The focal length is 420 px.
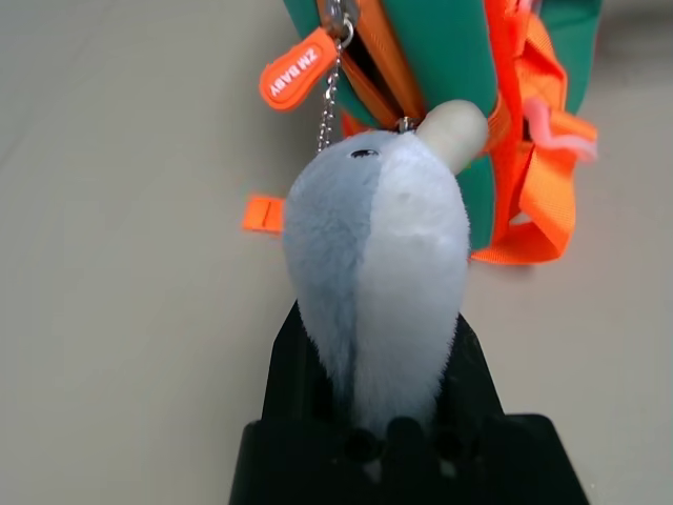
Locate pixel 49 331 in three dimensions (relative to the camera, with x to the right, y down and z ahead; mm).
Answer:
(-169, 45, 243)

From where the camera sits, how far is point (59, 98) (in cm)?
34.7

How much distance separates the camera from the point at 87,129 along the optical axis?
1.062 ft

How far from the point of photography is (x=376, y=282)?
2.93 inches

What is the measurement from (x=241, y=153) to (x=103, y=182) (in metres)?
0.101

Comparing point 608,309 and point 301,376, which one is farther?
point 608,309

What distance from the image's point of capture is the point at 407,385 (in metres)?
0.078

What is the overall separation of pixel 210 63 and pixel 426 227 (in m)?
0.334

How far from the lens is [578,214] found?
237 millimetres

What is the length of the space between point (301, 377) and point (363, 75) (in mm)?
103

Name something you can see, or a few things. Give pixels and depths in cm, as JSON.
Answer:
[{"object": "plush fish", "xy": [379, 263], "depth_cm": 7.4}]

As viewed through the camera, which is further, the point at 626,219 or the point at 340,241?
the point at 626,219

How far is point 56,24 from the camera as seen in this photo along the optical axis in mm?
403

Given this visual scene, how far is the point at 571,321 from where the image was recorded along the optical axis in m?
0.210

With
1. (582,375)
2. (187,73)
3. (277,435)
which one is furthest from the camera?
(187,73)

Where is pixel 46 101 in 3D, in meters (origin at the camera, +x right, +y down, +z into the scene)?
(-0.244, -0.130, 0.347)

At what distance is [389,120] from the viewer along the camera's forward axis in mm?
150

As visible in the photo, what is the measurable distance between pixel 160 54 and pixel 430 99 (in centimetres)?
31.4
